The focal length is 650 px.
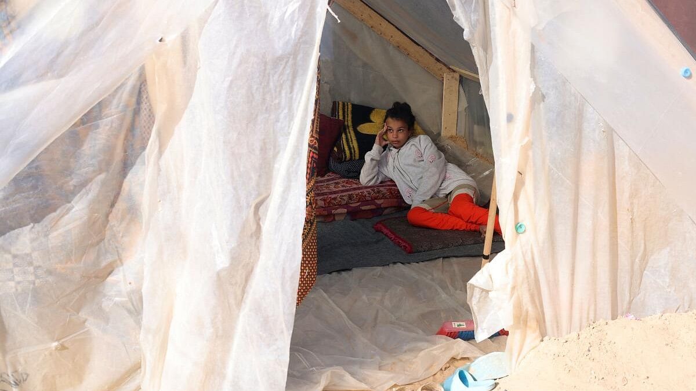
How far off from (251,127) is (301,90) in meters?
0.18

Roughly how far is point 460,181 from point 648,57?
2141 mm

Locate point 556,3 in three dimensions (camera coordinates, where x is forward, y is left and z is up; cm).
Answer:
(200, -64, 59)

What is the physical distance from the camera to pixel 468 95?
177 inches

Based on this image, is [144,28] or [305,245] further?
[305,245]

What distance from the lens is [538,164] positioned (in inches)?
82.7

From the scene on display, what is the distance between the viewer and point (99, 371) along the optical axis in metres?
2.10

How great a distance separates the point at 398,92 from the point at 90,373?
3.24 meters

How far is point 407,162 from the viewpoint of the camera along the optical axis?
14.2 feet

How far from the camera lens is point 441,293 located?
3.05 m

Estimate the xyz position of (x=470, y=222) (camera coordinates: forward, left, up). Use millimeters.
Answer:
(3830, -723, -161)

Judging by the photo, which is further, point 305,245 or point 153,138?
point 305,245

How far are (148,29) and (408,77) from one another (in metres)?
3.02

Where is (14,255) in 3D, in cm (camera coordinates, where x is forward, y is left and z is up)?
(197, 102, -18)

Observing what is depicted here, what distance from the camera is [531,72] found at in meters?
2.04

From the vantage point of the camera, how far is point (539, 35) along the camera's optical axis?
200 centimetres

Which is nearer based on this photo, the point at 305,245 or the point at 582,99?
the point at 582,99

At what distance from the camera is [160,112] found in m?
1.93

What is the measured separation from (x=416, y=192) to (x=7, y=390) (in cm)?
274

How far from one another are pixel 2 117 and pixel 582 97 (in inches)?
68.5

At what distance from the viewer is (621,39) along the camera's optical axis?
2.02 m
